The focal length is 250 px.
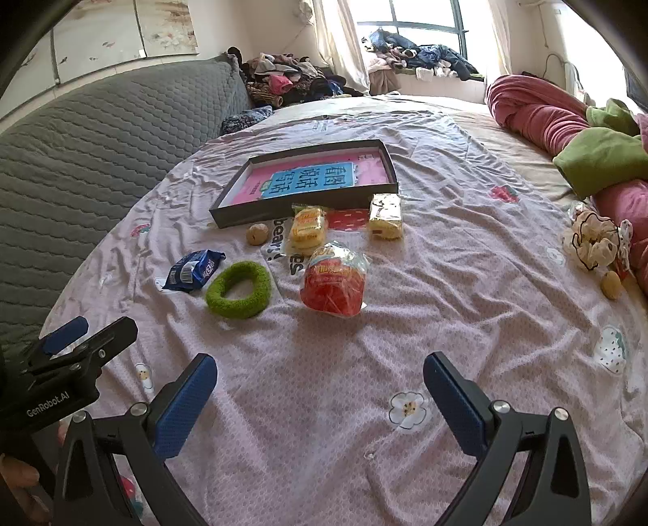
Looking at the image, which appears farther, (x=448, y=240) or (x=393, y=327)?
(x=448, y=240)

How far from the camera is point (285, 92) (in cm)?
140.8

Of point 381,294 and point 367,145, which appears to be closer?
point 381,294

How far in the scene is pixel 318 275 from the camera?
0.189 meters

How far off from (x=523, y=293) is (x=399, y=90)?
2.824 metres

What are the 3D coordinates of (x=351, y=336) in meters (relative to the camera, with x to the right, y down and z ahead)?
(0.024, 0.043, 0.197)

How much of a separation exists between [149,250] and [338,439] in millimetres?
428

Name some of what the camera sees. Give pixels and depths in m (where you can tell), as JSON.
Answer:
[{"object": "blue snack packet", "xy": [195, 270], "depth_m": 0.282}, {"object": "red-and-clear snack bag", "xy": [334, 281]}, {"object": "frilly scrunchie", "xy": [593, 241]}, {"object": "green fuzzy ring", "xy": [239, 289]}, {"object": "walnut", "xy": [257, 234], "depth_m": 0.327}, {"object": "shallow dark box", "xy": [227, 219], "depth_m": 0.380}]

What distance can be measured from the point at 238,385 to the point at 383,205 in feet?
0.836

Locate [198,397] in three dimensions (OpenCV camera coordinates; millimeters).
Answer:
(-53, 49, 89)

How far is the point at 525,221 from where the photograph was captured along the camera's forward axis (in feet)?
0.847

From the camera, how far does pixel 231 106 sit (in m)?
1.187

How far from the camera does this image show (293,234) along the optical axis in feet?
0.911

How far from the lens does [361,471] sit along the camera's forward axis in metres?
0.126

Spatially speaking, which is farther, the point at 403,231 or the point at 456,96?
the point at 456,96

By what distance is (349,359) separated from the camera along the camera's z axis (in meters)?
0.183

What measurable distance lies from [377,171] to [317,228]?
22.0 cm

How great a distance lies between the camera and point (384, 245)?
26.9 centimetres
